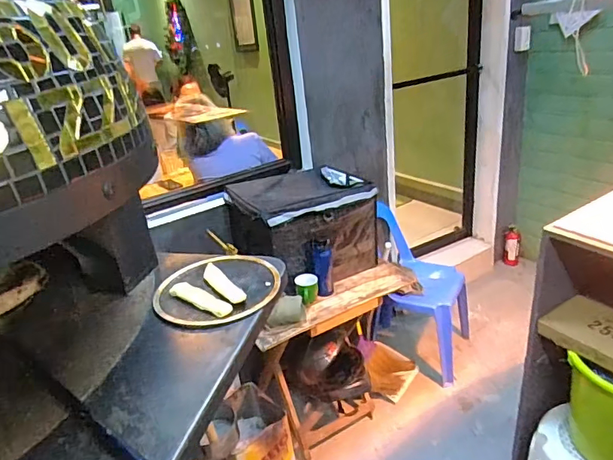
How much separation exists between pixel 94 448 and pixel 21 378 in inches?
8.82

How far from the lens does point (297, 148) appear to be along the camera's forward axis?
2.049m

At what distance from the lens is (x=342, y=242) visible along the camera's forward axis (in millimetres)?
1766

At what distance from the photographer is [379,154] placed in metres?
2.201

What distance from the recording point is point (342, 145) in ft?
6.993

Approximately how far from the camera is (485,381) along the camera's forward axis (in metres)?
2.060

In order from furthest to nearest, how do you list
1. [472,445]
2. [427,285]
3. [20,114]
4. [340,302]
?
[427,285] > [472,445] > [340,302] > [20,114]

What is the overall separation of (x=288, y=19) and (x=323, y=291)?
106.5 cm

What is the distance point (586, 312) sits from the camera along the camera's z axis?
4.010ft

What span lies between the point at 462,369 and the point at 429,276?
465 millimetres

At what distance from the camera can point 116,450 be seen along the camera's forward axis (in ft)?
1.972

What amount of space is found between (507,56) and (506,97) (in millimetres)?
218

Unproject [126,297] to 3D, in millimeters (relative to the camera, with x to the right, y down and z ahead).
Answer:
(-362, 136, 940)

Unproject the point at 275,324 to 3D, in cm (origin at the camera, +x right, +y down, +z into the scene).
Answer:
(-10.1, 30.9, 153.4)

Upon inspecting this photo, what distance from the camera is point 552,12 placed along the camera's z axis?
92.02 inches

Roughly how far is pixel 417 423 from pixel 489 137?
1663mm

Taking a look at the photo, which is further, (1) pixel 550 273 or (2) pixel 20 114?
(1) pixel 550 273

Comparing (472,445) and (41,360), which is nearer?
(41,360)

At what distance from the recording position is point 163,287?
0.946 m

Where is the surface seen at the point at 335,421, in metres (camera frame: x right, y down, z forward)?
(0.121, 0.800, 1.959)

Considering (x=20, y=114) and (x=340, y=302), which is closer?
(x=20, y=114)

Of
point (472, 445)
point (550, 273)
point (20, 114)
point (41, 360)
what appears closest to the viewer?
point (20, 114)

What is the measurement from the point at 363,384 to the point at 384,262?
1.597 feet
